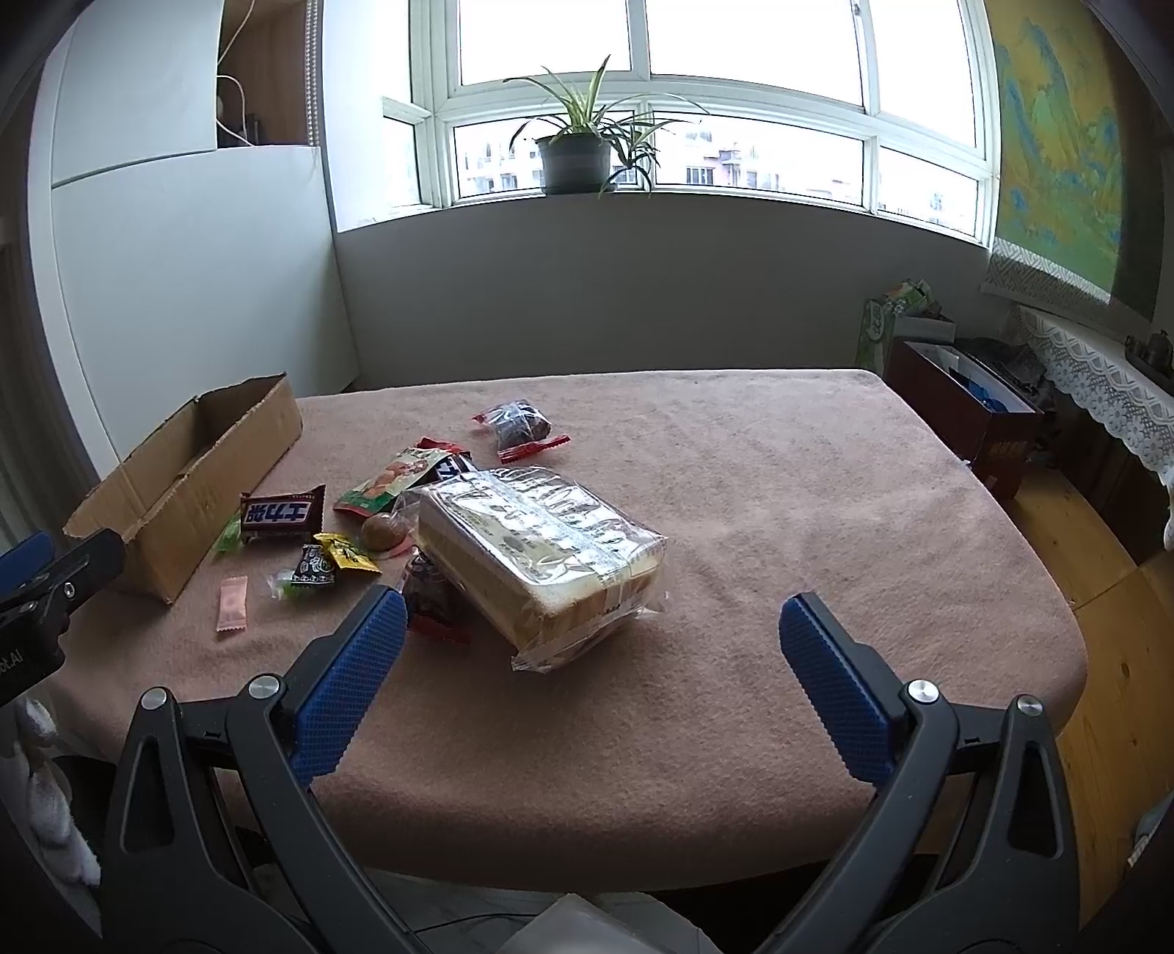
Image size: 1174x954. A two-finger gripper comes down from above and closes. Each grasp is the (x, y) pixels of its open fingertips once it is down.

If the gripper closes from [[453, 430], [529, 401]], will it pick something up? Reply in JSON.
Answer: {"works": false, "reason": "off_balance"}

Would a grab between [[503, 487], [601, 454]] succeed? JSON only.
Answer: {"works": false, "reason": "misses"}

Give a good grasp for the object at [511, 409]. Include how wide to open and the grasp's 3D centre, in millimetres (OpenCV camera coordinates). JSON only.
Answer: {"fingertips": [[476, 456], [561, 424]], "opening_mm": 74, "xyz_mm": [-53, -18, 345]}

